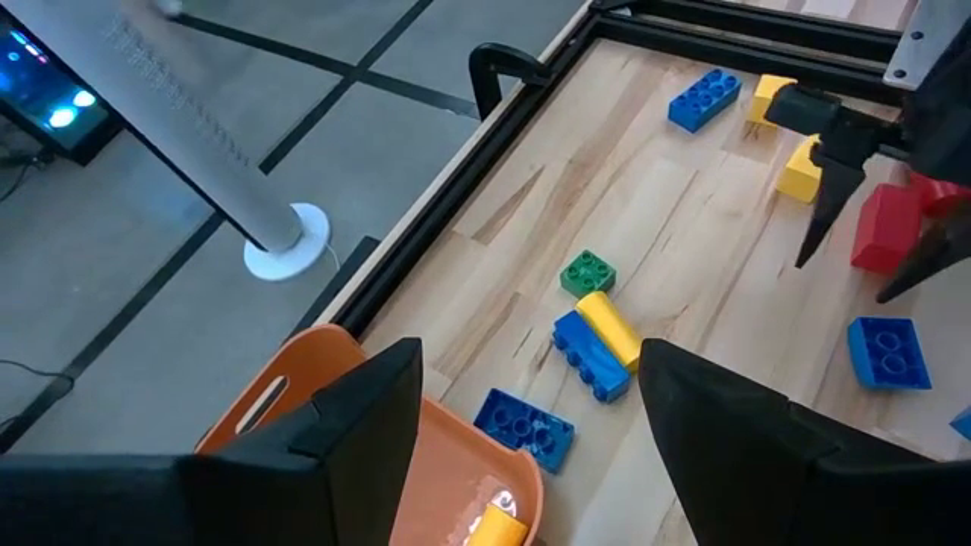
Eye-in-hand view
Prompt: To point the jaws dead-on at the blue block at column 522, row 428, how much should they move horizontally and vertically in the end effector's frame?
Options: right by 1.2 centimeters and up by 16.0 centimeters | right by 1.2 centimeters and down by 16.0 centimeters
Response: right by 1.2 centimeters and down by 16.0 centimeters

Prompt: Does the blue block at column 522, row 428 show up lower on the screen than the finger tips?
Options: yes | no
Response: yes

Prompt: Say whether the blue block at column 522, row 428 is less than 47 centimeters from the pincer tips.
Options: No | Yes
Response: Yes

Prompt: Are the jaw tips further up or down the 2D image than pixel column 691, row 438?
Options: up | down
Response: up

